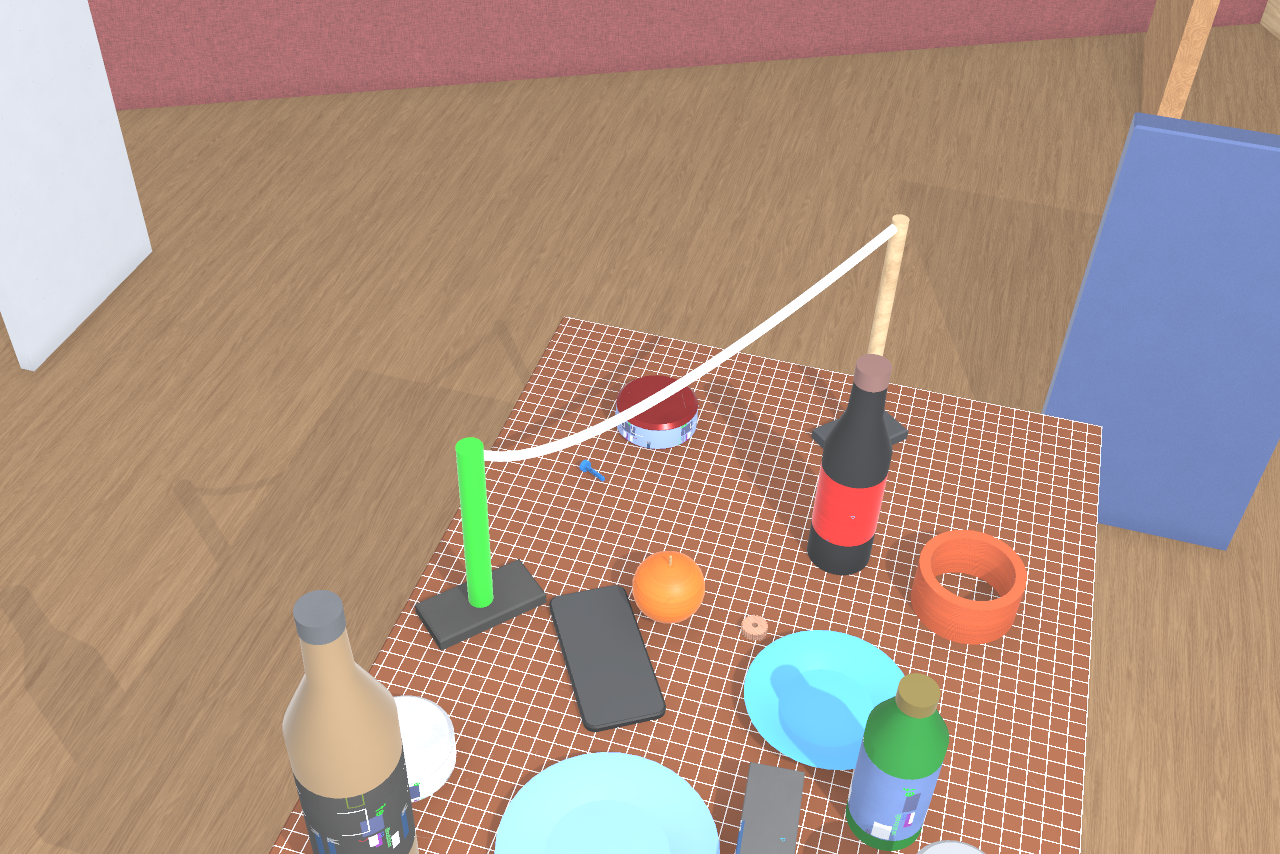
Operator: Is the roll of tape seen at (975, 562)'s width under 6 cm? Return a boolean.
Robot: false
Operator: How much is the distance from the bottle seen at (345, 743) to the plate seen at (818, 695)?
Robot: 44.5 cm
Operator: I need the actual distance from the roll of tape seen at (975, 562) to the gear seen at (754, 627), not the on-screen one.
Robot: 22.3 cm
